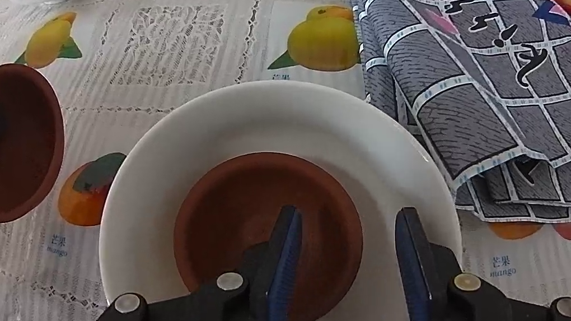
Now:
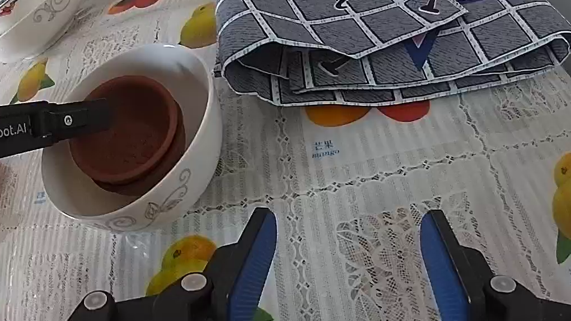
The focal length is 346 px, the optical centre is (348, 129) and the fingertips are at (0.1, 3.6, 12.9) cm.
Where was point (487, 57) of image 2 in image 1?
out of view
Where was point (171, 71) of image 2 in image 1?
[358, 147]
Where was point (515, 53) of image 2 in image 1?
out of view
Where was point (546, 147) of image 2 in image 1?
out of view
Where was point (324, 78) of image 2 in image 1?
[525, 188]
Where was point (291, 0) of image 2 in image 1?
[473, 56]
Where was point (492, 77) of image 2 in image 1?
out of view
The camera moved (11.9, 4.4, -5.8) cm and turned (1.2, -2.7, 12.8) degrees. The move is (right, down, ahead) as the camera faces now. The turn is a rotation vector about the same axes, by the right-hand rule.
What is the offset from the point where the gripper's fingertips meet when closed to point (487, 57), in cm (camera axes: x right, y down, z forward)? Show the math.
In image 1: out of view, so can't triangulate
Depth by eye ≈ 21.4 cm
Right of the camera ≈ 9.3 cm
Down from the camera ≈ -4.8 cm
Offset = (right, down, depth) - fingertips = (9.3, -4.8, 21.4) - (0.1, 3.6, 12.9) = (9.2, -8.4, 8.5) cm
Would the fingertips close on that exact spot? no
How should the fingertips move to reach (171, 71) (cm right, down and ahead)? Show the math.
In image 1: (358, 147)
Lens distortion: too large to triangulate
Depth by eye ≈ 19.7 cm
Right of the camera ≈ -11.3 cm
Down from the camera ≈ -3.7 cm
Offset = (right, down, depth) - fingertips = (-11.3, -3.7, 19.7) - (0.1, 3.6, 12.9) = (-11.4, -7.3, 6.8) cm
Would the fingertips close on that exact spot? no
